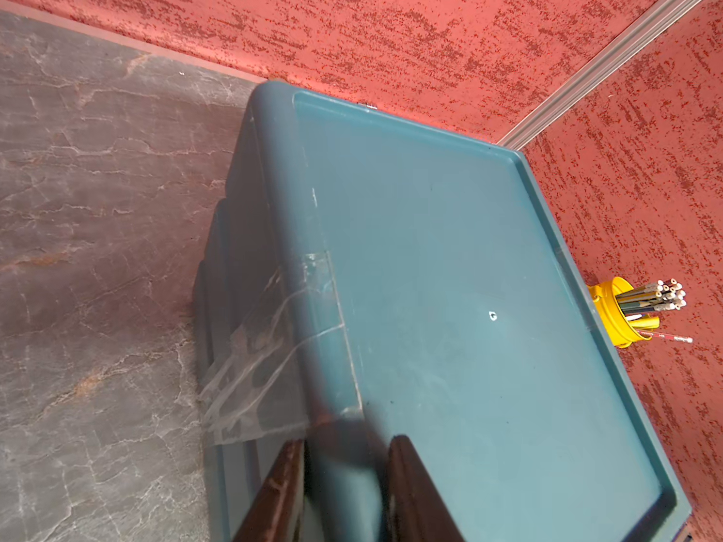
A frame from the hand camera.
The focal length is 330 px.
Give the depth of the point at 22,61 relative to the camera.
I'd estimate 0.294 meters.

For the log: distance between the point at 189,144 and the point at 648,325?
About 0.682 meters.

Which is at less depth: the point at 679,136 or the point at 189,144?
Should be the point at 189,144.

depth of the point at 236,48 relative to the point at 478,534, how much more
About 0.329 meters further away.

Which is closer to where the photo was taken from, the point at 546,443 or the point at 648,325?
That would be the point at 546,443.

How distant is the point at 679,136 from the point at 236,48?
Somewhere around 0.713 meters.

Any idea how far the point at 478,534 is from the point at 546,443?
Approximately 0.054 meters.

